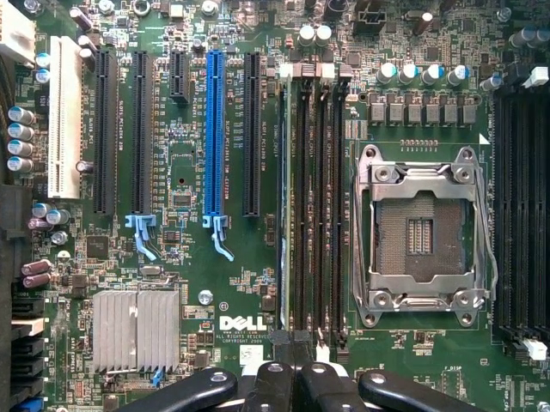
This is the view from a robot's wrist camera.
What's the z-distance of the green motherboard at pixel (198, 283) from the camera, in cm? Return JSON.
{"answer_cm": 19}
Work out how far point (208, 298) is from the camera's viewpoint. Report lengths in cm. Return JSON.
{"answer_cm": 19}
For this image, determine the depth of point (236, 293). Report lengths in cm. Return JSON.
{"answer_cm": 19}
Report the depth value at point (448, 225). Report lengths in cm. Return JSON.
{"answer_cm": 19}
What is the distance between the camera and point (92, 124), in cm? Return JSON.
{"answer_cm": 19}
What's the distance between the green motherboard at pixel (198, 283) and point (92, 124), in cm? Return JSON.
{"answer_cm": 11}
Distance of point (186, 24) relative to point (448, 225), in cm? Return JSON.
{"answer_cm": 19}
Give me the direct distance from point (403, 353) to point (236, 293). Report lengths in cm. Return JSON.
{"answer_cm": 10}
